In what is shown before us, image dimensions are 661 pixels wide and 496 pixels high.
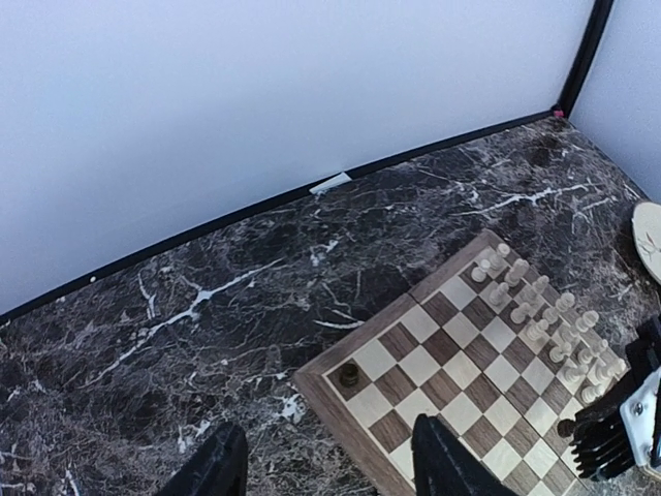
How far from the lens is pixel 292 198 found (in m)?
0.49

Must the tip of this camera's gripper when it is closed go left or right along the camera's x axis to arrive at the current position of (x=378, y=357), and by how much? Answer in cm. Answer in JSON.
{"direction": "right", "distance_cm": 5.1}

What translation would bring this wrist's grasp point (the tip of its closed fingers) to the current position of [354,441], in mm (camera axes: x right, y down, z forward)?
(26, 112, 183)

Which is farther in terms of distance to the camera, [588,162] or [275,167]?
[588,162]

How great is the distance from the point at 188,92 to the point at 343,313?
0.28m

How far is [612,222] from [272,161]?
0.53 meters

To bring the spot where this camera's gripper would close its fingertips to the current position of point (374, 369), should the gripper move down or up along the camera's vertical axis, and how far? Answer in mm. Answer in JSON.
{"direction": "down", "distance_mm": 56}

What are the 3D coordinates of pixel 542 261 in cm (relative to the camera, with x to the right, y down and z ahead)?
(28.6, 1.6, 39.8)

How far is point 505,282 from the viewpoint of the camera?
1.164ft

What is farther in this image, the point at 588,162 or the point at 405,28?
the point at 588,162

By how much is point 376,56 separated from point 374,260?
0.25 m

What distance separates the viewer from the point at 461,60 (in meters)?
0.44

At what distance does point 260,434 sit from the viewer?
0.992 ft

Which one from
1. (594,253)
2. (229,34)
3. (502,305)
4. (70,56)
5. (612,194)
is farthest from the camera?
(612,194)

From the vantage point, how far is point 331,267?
1.337 feet

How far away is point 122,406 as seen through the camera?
31.4cm

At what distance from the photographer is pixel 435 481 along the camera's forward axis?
0.06 metres

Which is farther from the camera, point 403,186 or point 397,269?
point 403,186

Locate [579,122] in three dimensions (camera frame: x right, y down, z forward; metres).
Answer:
(0.585, -0.287, 0.621)

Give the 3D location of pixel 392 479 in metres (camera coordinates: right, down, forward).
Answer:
(0.060, 0.195, 0.253)

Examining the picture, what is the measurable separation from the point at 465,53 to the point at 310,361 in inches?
18.17

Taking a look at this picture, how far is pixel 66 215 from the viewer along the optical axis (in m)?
0.35

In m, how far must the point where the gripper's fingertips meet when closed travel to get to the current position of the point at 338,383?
0.23

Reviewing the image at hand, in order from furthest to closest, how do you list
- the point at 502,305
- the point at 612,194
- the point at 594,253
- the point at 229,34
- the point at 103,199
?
the point at 612,194 → the point at 594,253 → the point at 103,199 → the point at 502,305 → the point at 229,34

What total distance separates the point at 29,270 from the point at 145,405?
10.09 inches

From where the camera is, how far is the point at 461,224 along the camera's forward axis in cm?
43.7

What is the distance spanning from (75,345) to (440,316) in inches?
16.71
